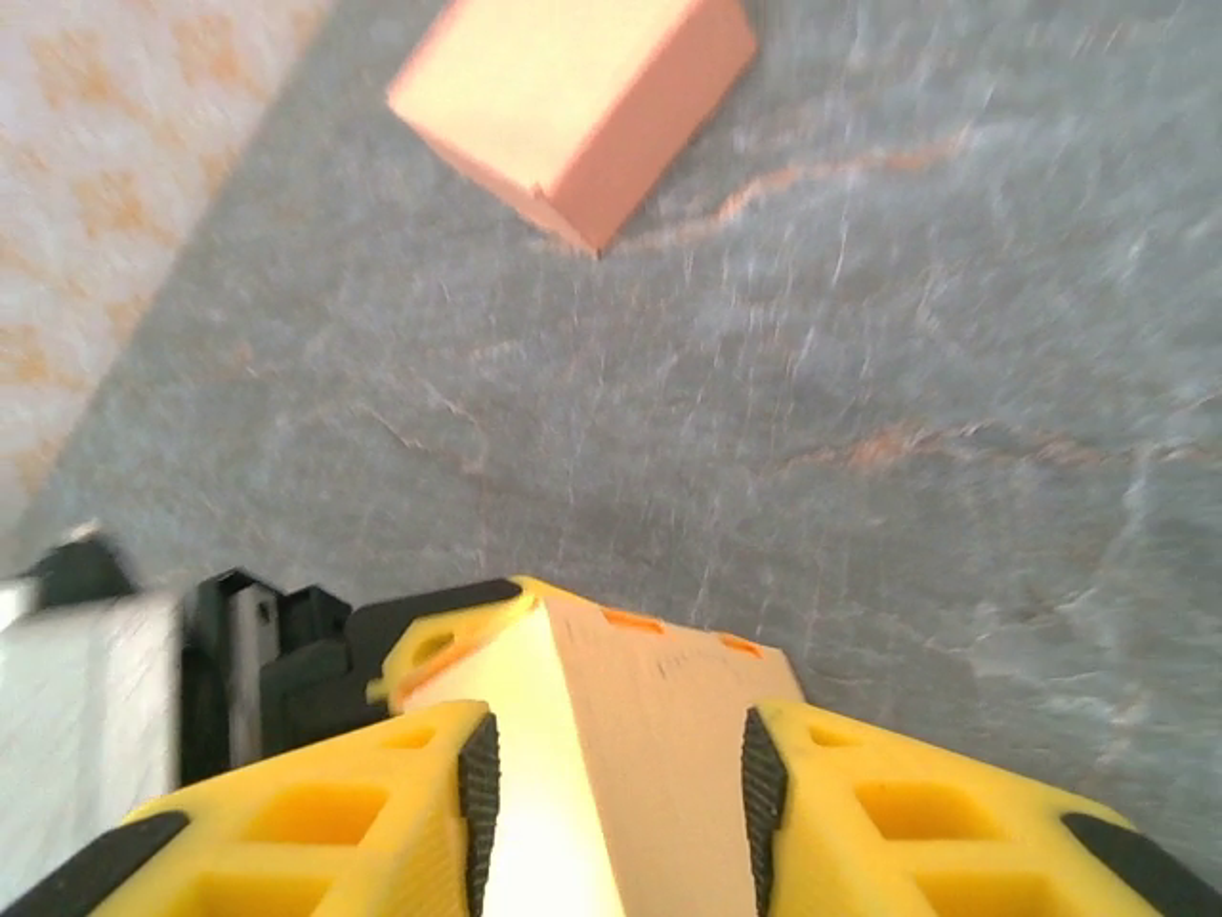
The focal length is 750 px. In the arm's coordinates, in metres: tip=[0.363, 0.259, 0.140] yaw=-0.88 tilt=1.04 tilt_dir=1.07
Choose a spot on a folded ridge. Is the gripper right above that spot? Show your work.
Folded ridge: pixel (577, 736)
Where the gripper would land: (879, 781)
Error right in the image ~ -0.017 m
Error up in the image ~ 0.003 m
Image right, in the arm's axes = (cos(yaw), sin(yaw)) = (cos(-0.88), sin(-0.88)) = (0.637, -0.771)
Image up, in the arm's axes = (-sin(yaw), cos(yaw)) = (0.771, 0.637)
Move = error right * image right + error up * image up = -0.017 * (0.637, -0.771) + 0.003 * (0.771, 0.637) = (-0.009, 0.015) m
Target = tip + move = (0.363, 0.259) + (-0.009, 0.015) = (0.354, 0.274) m
Distance to move = sqrt((-0.009)**2 + 0.015**2) = 0.017 m
Lined up (within 0.02 m)? 0.017 < 0.02, so yes
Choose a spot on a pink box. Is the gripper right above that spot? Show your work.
Pink box: pixel (573, 86)
Where the gripper would land: (879, 781)
Error right in the image ~ -0.062 m
Error up in the image ~ 0.239 m
Image right, in the arm's axes = (cos(yaw), sin(yaw)) = (cos(-0.88), sin(-0.88)) = (0.637, -0.771)
Image up, in the arm's axes = (-sin(yaw), cos(yaw)) = (0.771, 0.637)
Move = error right * image right + error up * image up = -0.062 * (0.637, -0.771) + 0.239 * (0.771, 0.637) = (0.145, 0.200) m
Target = tip + move = (0.363, 0.259) + (0.145, 0.200) = (0.508, 0.459) m
Distance to move = sqrt(0.145**2 + 0.200**2) = 0.247 m
Lined up (within 0.02 m)? 0.247 >= 0.02, so no
